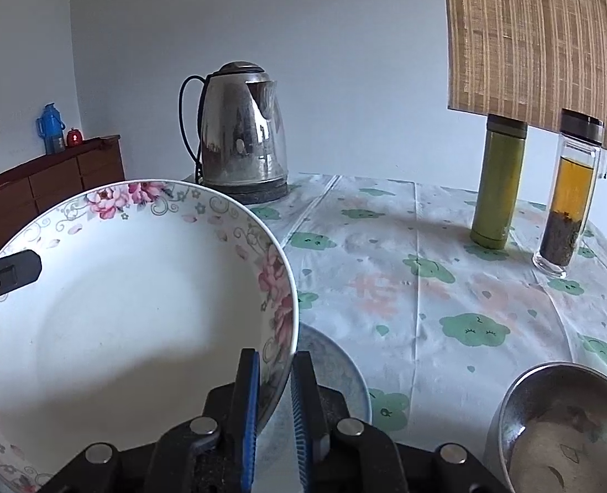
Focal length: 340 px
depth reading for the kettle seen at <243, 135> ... 0.551 m.
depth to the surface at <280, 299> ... 0.139 m.
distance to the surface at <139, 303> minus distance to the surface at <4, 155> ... -1.382 m.
